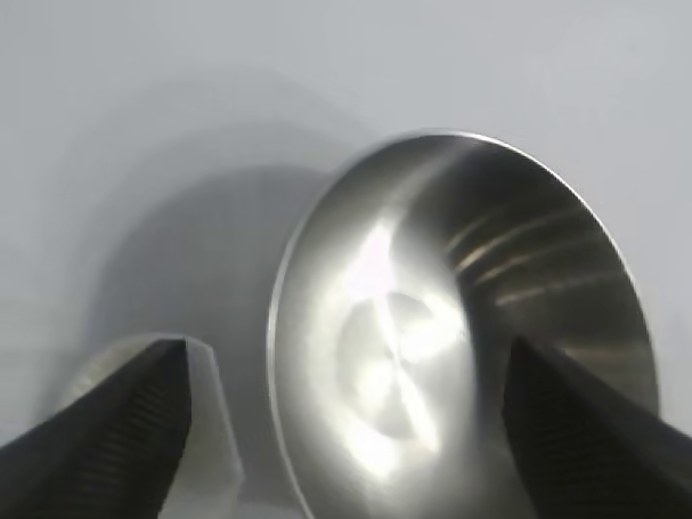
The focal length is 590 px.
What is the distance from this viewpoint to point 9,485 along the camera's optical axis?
0.072 metres

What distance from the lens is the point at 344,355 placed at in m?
0.316

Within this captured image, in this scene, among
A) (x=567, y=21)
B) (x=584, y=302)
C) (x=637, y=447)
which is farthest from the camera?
(x=567, y=21)

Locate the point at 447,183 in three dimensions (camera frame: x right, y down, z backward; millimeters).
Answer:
(50, -38, -290)

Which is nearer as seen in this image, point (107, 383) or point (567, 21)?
point (107, 383)

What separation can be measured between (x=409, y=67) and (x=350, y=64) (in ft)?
0.144

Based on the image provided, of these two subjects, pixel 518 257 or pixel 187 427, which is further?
pixel 518 257

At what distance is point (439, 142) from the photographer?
10.33 inches

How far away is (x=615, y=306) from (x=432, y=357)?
0.100 metres

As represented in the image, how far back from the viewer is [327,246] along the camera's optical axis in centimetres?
31.1

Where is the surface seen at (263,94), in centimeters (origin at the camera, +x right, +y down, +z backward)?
(-4.7, -9.6, -33.9)

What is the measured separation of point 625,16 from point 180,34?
38.0 cm

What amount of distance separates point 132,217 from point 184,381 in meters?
0.193

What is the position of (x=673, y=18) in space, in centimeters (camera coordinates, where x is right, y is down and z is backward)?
(29.5, -21.7, -52.6)

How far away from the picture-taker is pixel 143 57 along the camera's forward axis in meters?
0.310

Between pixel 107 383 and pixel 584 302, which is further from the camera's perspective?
pixel 584 302

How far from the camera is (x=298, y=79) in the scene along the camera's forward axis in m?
0.351

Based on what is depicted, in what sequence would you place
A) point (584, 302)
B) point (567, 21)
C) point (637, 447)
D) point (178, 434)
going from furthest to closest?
point (567, 21)
point (584, 302)
point (178, 434)
point (637, 447)

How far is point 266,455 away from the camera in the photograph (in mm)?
299

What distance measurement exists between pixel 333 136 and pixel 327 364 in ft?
0.445

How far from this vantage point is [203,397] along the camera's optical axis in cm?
28.7

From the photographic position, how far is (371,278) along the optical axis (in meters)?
0.325

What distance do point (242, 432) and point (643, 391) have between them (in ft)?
0.624
